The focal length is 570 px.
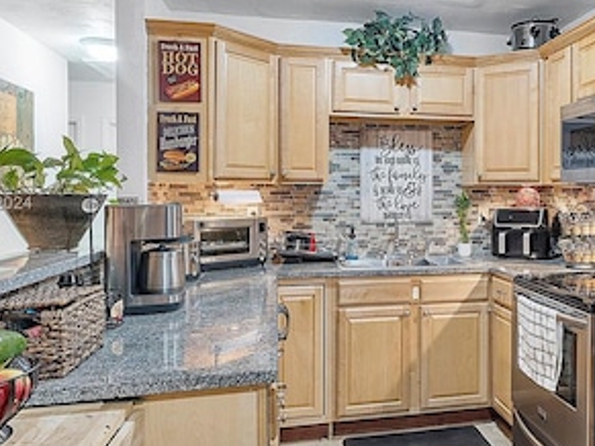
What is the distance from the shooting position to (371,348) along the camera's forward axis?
10.7 feet

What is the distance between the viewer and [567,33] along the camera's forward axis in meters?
2.95

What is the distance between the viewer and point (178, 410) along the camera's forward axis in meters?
1.47

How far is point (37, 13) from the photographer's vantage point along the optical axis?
447 centimetres

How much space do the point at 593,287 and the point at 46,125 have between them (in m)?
4.93

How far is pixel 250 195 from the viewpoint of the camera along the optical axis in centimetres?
359

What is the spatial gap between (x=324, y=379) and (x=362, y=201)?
1244 mm

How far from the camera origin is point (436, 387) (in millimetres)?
3289

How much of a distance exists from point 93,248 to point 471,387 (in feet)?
7.24

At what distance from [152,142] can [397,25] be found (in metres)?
1.61

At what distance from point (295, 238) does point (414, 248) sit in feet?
2.77

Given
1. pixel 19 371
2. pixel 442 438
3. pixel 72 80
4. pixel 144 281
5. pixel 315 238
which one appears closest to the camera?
pixel 19 371

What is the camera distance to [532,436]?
2.55 m

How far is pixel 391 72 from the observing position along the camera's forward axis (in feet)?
11.7

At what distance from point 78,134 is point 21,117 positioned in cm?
168

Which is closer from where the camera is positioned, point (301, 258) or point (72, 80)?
point (301, 258)

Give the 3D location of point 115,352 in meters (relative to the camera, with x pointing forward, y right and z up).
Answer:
(1.70, -0.47, -0.35)

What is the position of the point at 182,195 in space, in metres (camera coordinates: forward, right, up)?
(3.71, -0.65, 0.17)

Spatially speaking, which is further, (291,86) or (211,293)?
(291,86)

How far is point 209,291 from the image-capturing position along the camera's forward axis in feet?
8.91

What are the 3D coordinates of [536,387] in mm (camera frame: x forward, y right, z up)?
(2508, 1126, -780)

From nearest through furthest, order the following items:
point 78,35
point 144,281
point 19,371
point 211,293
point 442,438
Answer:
1. point 19,371
2. point 144,281
3. point 211,293
4. point 442,438
5. point 78,35
